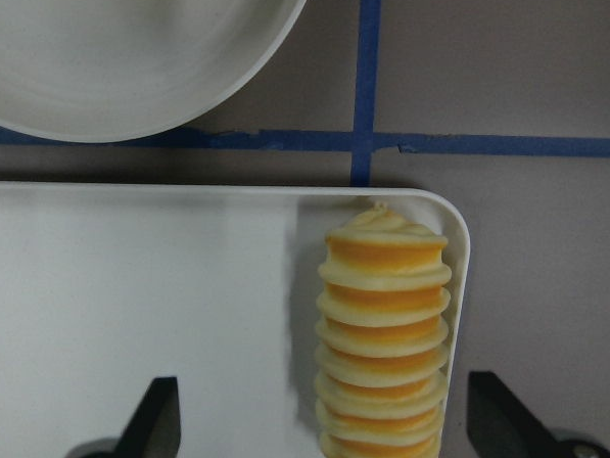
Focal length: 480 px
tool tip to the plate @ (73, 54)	175 mm.
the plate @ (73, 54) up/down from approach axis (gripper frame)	Up 122 mm.
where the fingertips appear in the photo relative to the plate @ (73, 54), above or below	Below.
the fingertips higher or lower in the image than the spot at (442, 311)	Lower.
